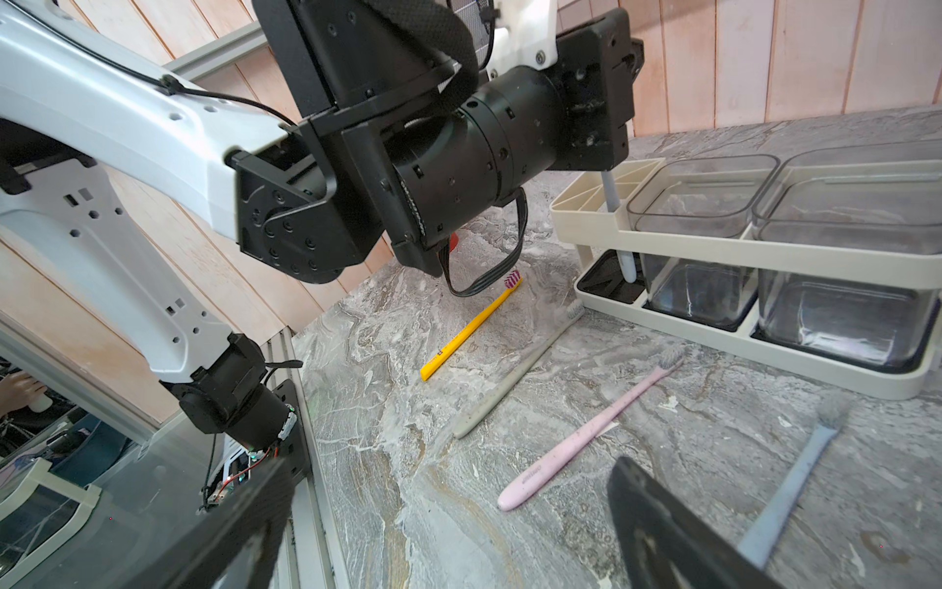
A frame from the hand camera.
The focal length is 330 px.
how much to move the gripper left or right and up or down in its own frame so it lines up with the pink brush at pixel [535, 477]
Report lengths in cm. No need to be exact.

6 centimetres to the right, 14 centimetres down

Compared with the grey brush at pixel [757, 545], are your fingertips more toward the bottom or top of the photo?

top

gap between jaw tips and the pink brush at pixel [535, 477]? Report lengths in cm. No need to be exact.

roughly 19 centimetres

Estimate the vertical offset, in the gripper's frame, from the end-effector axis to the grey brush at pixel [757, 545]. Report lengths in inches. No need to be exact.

4 inches down

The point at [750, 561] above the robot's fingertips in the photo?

no

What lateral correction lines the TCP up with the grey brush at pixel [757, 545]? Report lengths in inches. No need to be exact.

6 inches to the right

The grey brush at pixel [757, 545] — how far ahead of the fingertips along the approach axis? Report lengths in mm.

roughly 40 millimetres

